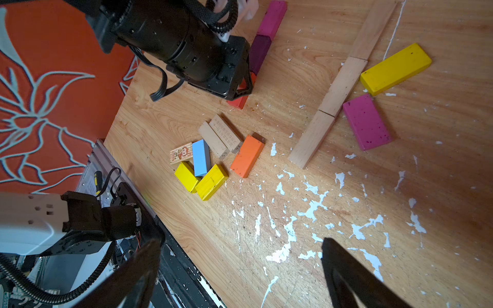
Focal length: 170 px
distance the magenta block at (x=274, y=20) and the plain wood block at (x=310, y=140)
Tell me briefly. approx 20.7 centimeters
The purple block at (x=370, y=131) and the yellow block at (x=409, y=61): distance? Tell me briefly. About 8.5 centimeters apart.
Do you know how wide the yellow block at (x=409, y=61) is? Tell me briefly. Just about 3.1 centimeters.
What's the end-to-end length of the purple block at (x=370, y=131)? Tell me briefly. Roughly 6.1 centimeters.
Which sits closer to the camera, the plain wood block at (x=310, y=140) or the magenta block at (x=274, y=20), in this frame? Answer in a sentence. The closer one is the plain wood block.
How far away from the viewer does the purple block at (x=370, y=131) sit? Answer in a sentence. Its depth is about 20.5 centimeters.
depth from camera for the yellow block at (x=409, y=61)
Answer in a sentence. The depth is 19.9 centimeters.
